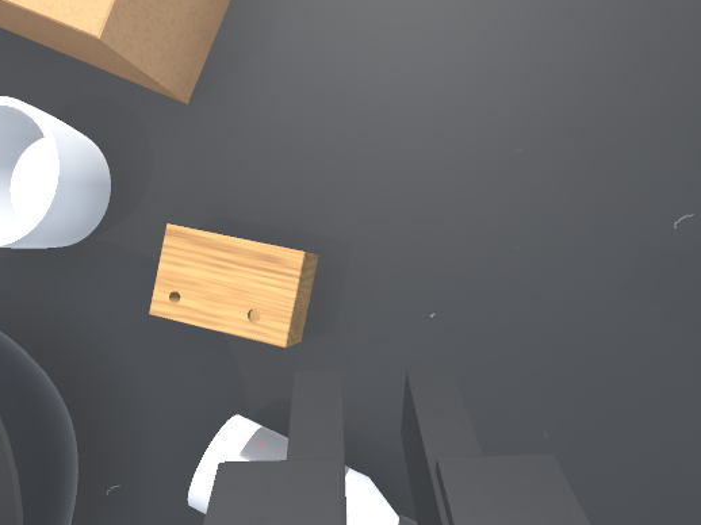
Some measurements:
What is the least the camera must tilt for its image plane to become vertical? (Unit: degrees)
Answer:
79
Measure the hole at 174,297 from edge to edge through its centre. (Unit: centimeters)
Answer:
0.6
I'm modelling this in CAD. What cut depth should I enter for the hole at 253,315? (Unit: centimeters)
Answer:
0.4
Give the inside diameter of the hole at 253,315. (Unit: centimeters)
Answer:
0.7
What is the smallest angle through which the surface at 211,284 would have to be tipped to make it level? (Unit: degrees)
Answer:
0
